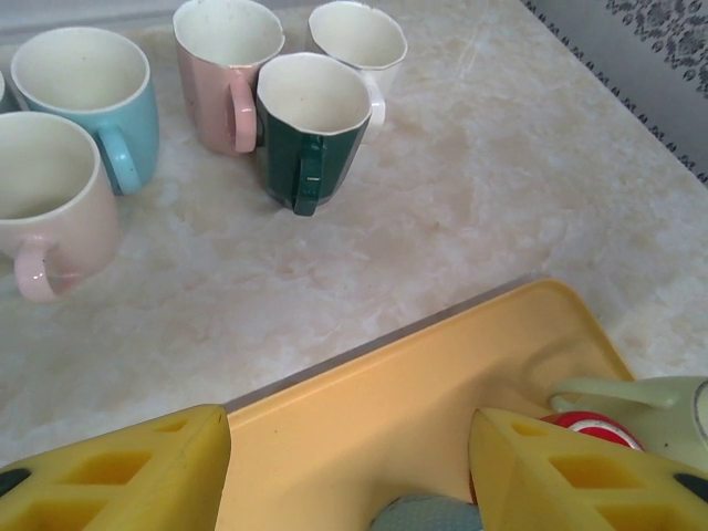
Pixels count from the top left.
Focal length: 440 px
**Question:** If this photo were printed on clear film and viewed from the front, would the white mug near [352, 32] be on the right or left of the pale yellow mug near [662, 409]?
**Answer:** left

**Question:** Compared with the pale yellow mug near [662, 409], does the dark green mug near [313, 105] have more room between it and the photo's top edge?
**Answer:** no

**Question:** To narrow the gap between the pale yellow mug near [662, 409] and the dark green mug near [313, 105] by nudging only the dark green mug near [313, 105], which side of the dark green mug near [313, 105] do you touch, right or left, in the camera's view?
**Answer:** left

